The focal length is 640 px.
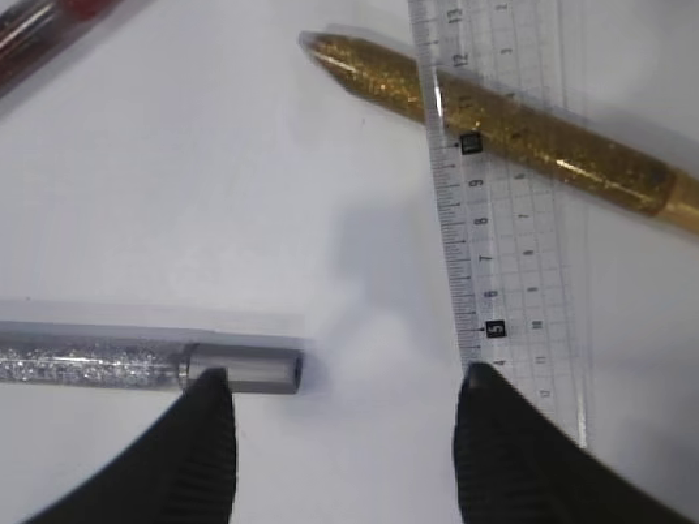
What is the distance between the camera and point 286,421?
0.622ft

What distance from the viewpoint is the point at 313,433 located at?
0.189 m

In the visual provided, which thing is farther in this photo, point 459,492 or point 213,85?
point 213,85

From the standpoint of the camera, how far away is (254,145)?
177 millimetres

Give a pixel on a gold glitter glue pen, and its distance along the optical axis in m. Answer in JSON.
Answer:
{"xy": [502, 131], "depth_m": 0.158}

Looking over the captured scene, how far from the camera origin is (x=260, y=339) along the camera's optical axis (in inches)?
7.33

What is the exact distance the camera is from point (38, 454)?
0.203 m

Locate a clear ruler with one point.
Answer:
(502, 183)

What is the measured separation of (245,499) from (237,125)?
111mm

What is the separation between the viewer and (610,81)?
0.162 metres

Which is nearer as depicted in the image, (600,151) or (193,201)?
(600,151)

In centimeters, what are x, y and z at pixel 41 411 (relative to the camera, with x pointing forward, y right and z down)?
(20.0, -9.5, 4.6)

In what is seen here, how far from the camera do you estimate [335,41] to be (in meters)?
0.160

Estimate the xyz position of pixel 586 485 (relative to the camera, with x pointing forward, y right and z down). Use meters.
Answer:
(0.080, 0.029, 0.027)

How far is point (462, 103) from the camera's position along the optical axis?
0.158 meters

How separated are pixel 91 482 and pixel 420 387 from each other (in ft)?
0.380

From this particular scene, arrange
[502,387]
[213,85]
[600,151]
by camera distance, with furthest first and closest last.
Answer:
[213,85]
[600,151]
[502,387]

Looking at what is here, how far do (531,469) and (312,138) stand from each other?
4.50 inches

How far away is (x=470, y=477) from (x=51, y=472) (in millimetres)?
150
